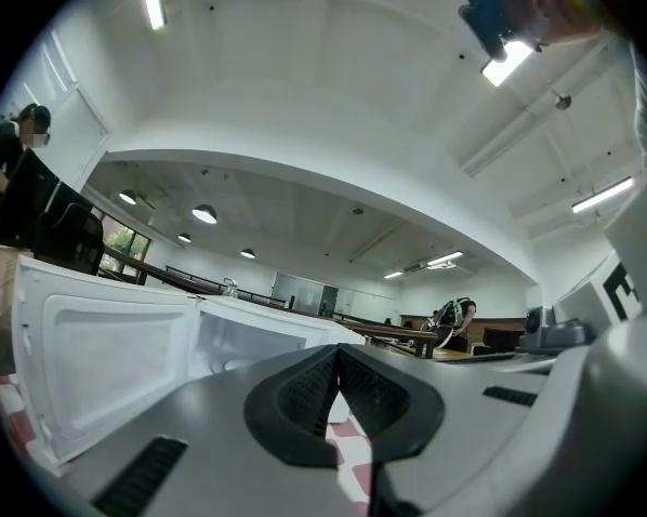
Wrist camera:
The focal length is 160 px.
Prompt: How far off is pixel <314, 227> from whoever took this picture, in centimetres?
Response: Depth: 454.3 cm.

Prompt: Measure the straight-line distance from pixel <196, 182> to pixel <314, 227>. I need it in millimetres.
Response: Around 3330 mm.

